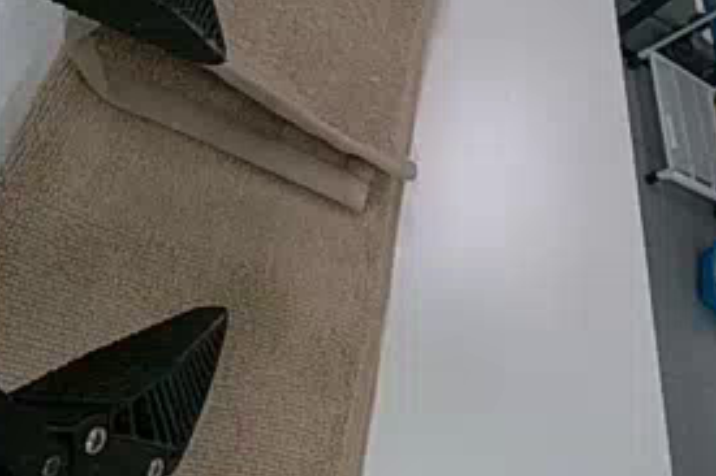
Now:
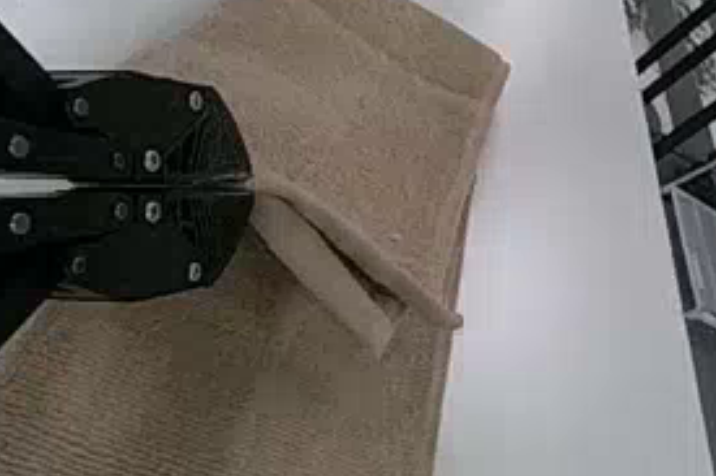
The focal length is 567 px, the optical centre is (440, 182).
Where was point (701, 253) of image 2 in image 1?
[677, 117]
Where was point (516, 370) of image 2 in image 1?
[468, 189]
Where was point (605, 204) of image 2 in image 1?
[560, 45]
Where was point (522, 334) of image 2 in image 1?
[473, 159]
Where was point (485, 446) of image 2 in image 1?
[438, 249]
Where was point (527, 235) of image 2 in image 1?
[480, 72]
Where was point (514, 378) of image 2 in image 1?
[465, 196]
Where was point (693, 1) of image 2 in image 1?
out of view
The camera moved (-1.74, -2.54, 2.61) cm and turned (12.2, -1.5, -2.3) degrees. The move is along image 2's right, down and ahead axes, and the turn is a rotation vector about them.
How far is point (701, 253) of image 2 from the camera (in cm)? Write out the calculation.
Match in image 1: (677, 117)
Lens distortion: small
Without the rotation = (677, 117) rotated by (-12.2, 1.5, 2.3) degrees = (695, 248)
Disparity in x = 695 − 701 = -6 px, too small to triangulate
Estimated depth ≈ 200.1 cm
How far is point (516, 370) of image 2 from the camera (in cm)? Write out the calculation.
Match in image 1: (468, 189)
Lens distortion: small
Without the rotation = (468, 189) rotated by (-12.2, 1.5, 2.3) degrees = (481, 313)
Disparity in y = 313 − 370 = -57 px
Pixels from centre = 313 − 182 = 131 px
Depth = (focal length × move down − pixels from centre × move ahead) / disparity = (567 × (-2.54) − 131 × 2.61) / (-57) = (-1440.18 − 341.91) / (-57) = -1782.09 / (-57) = 31.3 cm
